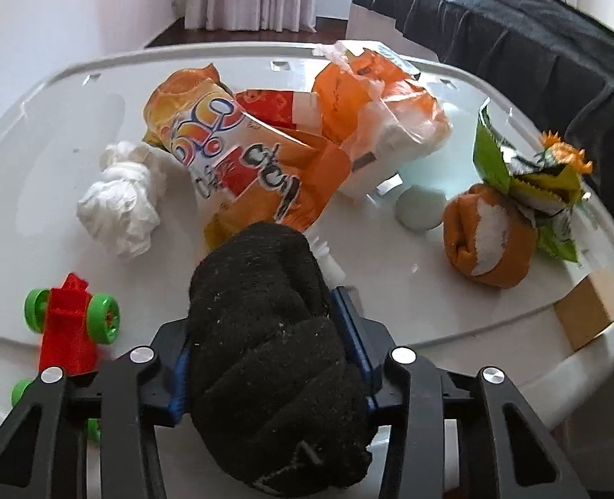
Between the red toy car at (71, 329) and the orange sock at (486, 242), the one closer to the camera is the red toy car.
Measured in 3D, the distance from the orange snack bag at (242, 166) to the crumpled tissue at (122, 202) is 5.3 cm.
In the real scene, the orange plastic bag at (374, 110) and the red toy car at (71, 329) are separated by 16.0 cm, point to point.
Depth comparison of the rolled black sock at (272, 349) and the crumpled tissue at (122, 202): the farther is the crumpled tissue.
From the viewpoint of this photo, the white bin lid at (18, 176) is 15.9 cm away.
